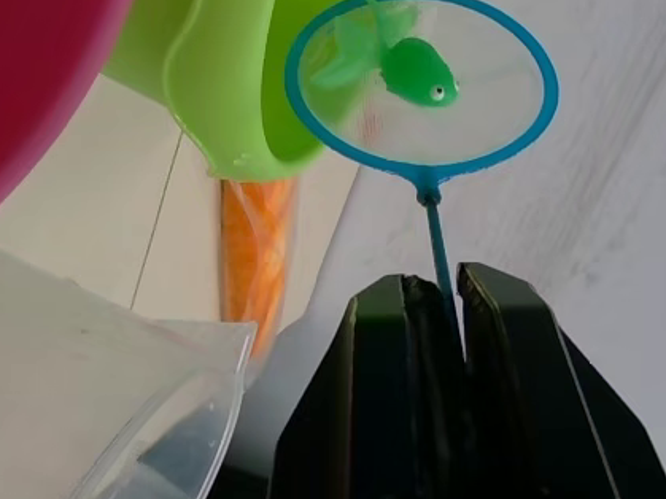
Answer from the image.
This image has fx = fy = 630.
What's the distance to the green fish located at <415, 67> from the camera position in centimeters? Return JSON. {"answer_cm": 18.0}
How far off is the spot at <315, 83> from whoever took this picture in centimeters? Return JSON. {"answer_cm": 17.8}
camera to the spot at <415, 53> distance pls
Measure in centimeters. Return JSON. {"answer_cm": 18.0}
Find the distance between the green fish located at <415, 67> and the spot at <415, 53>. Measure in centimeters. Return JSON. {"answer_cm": 0.4}
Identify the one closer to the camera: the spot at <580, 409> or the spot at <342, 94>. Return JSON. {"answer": "spot at <580, 409>"}
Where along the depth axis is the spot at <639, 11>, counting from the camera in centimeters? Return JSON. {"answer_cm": 56.1}
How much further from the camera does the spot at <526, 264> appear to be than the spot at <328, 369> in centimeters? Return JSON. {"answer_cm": 61.7}
